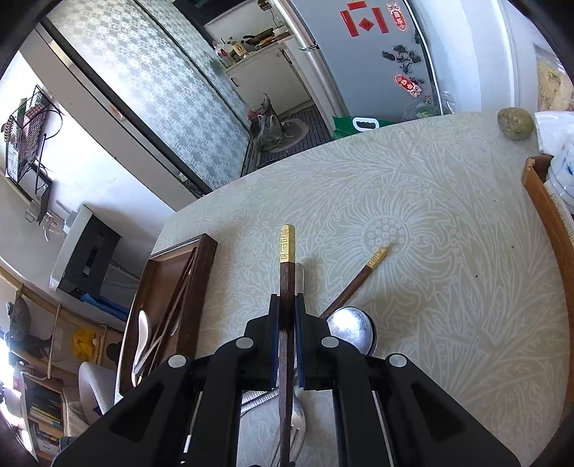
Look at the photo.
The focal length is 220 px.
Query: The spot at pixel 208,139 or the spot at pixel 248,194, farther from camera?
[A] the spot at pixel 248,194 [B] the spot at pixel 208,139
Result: B
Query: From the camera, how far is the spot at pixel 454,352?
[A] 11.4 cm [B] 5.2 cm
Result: A
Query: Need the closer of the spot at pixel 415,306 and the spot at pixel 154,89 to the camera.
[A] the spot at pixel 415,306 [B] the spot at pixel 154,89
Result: A
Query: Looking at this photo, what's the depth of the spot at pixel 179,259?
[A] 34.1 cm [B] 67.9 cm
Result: A
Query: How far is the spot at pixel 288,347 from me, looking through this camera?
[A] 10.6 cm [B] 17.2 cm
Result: A
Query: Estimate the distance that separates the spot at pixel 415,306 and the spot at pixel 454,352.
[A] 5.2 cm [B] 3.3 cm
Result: A
